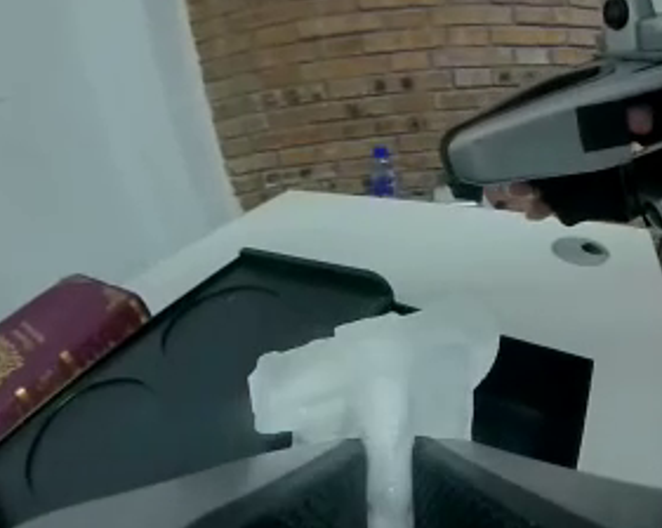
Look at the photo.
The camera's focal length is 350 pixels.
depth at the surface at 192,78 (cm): 105
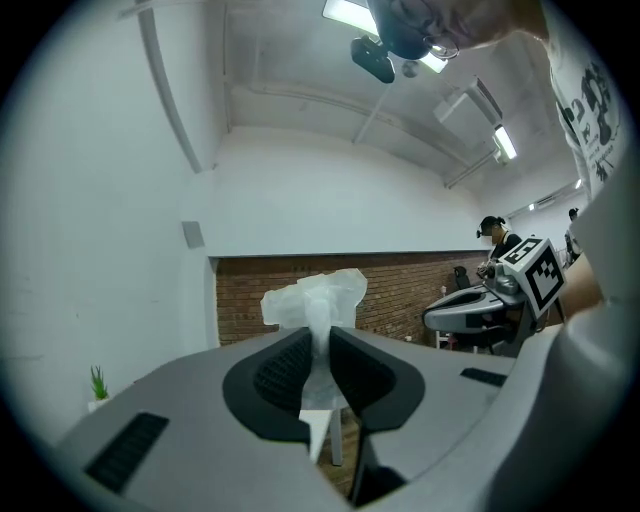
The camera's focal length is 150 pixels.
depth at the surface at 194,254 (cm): 112
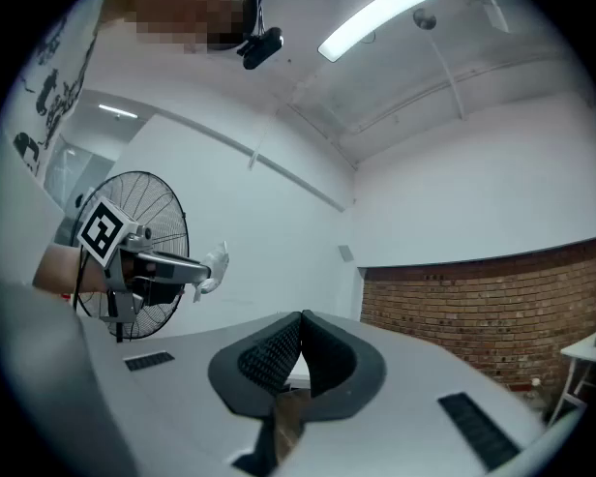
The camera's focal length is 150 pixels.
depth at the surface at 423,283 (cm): 122
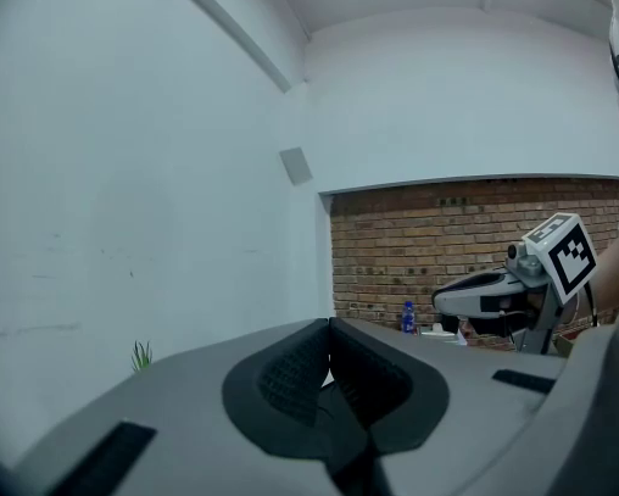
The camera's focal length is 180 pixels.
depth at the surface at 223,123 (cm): 71
